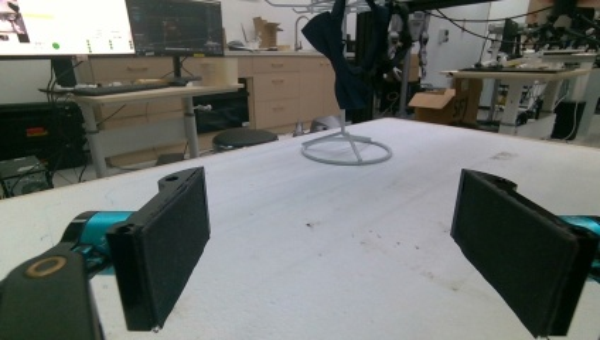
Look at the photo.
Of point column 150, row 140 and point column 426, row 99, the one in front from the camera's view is point column 150, row 140.
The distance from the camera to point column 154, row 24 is 1.67 metres.
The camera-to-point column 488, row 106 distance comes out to 3.83 metres.
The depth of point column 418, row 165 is 0.41 metres.
